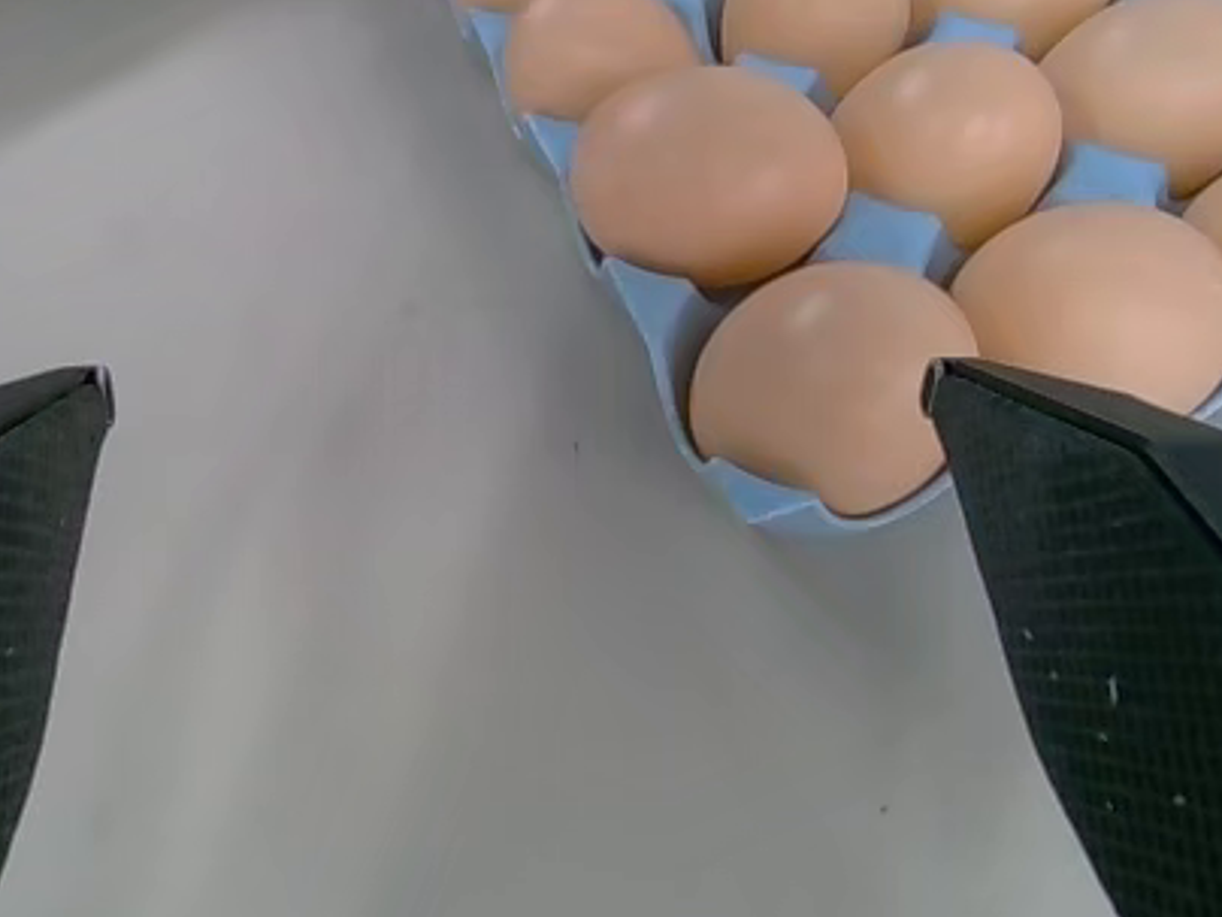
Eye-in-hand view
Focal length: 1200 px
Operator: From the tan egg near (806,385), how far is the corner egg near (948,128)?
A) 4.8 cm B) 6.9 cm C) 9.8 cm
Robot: B)
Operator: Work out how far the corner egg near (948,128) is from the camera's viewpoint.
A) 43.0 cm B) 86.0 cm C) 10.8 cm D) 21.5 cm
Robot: D)
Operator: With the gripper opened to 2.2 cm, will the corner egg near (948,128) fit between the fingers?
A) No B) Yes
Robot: A)
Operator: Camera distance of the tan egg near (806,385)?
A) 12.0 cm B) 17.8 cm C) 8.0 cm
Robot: B)
